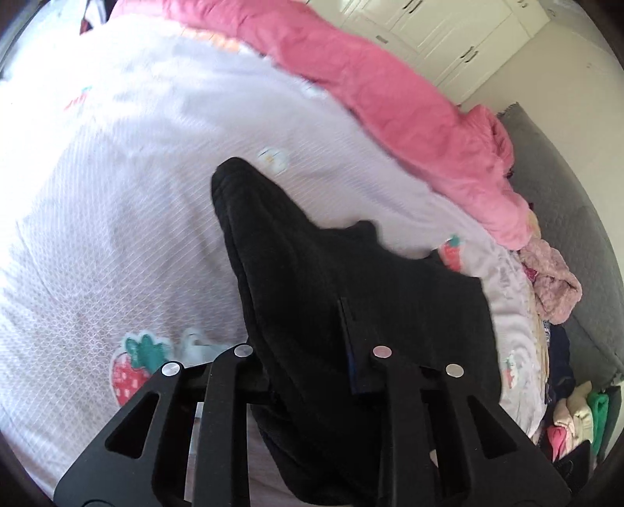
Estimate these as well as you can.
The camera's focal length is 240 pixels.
Question: What's the distance to point <370, 227> from the camera position?
(a) 6 cm (b) 24 cm (c) 12 cm (d) 3 cm
Answer: b

Question: Do you think point <479, 302> or point <442, 128> is closer to the camera?
(a) point <479, 302> (b) point <442, 128>
Answer: a

Question: Compute the depth of point <428, 150> in camera coordinates.
(a) 37 cm (b) 18 cm (c) 9 cm
Answer: a

Question: What is the depth value of point <504, 261>?
(a) 91 cm (b) 52 cm
Answer: b

Question: Hey, which is nearer the camera, point <138, 180> or point <358, 52>?
(a) point <358, 52> (b) point <138, 180>
Answer: b

